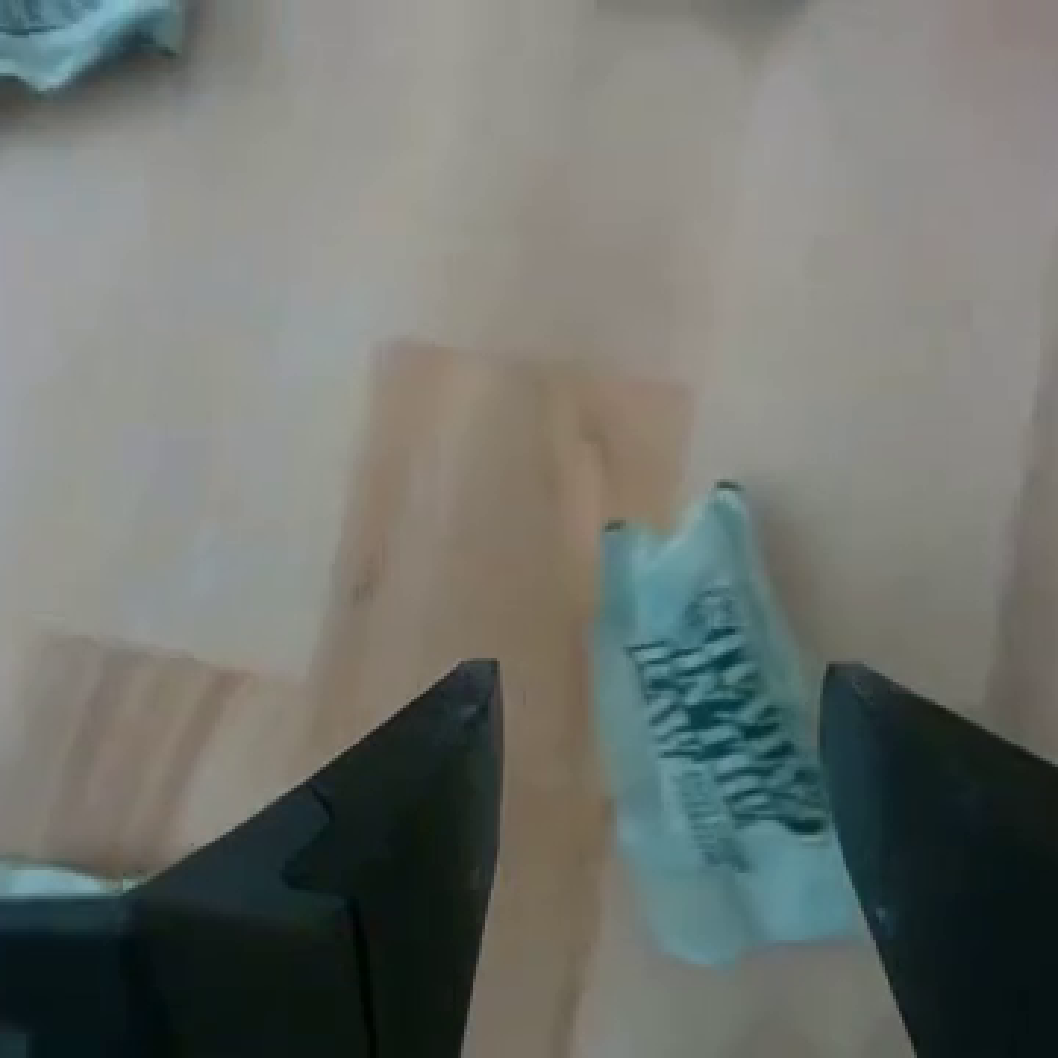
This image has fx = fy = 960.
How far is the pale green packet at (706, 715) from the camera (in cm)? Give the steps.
True span ≈ 5.3 cm
Edges: (672, 540), (751, 947)
Span in the image = √((751 − 672)² + (947 − 540)²) = 415 px
Distance = focal length × true span / span in the image = 960 × 5.3 / 415 = 12.3 cm
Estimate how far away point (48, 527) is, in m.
0.133
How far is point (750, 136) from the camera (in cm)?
12.8
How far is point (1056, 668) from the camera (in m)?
0.122
